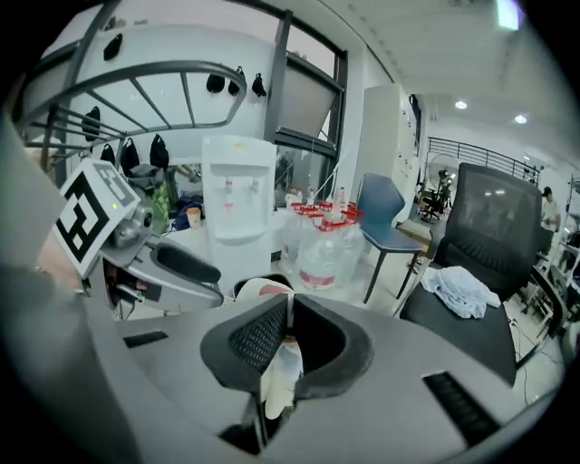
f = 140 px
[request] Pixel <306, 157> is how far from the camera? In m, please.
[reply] Roughly 1.516 meters.
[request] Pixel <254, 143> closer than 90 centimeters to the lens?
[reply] Yep.
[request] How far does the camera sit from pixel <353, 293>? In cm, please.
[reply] Roughly 86.3 centimeters.
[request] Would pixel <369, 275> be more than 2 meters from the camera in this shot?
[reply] Nope.
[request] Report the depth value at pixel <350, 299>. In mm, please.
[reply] Roughly 809 millimeters.
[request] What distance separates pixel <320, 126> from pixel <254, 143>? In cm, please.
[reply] Roughly 129.7 centimeters.
